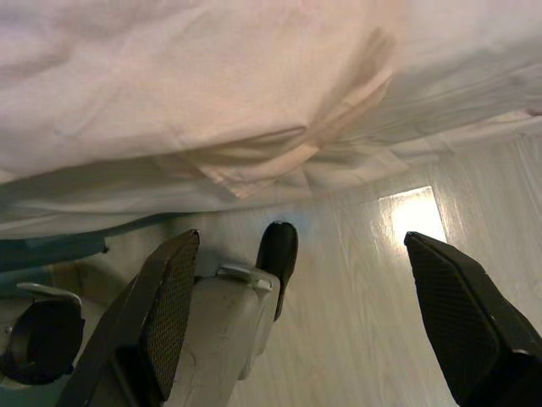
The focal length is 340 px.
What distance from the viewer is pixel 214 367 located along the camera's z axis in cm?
19.1

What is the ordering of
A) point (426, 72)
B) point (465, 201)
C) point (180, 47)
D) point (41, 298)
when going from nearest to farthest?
point (180, 47) < point (426, 72) < point (41, 298) < point (465, 201)

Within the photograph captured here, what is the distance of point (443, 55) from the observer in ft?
0.76

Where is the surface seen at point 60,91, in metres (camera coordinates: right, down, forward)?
(-0.091, -0.046, 0.146)

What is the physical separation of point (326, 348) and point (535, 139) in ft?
1.77

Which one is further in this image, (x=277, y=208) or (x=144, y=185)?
(x=277, y=208)

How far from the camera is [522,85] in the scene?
30.6 cm

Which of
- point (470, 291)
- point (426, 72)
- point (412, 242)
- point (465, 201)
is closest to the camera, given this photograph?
point (470, 291)

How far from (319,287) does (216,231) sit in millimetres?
230

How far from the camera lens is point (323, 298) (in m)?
0.65

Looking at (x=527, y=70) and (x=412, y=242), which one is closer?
(x=412, y=242)

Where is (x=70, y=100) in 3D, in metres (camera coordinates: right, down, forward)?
(-0.088, -0.043, 0.149)

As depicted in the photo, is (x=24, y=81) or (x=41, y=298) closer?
(x=24, y=81)

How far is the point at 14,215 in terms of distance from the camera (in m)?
0.30

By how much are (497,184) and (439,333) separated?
2.104ft

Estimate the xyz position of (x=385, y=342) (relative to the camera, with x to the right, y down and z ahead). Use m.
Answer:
(0.211, 0.264, 0.622)

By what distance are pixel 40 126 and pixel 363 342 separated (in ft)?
2.05

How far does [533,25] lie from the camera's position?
229 millimetres

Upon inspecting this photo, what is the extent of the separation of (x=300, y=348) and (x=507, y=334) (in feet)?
2.08

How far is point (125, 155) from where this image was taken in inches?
6.42

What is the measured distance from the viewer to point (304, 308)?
648 mm

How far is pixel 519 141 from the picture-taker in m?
0.61

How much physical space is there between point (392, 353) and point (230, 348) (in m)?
0.51
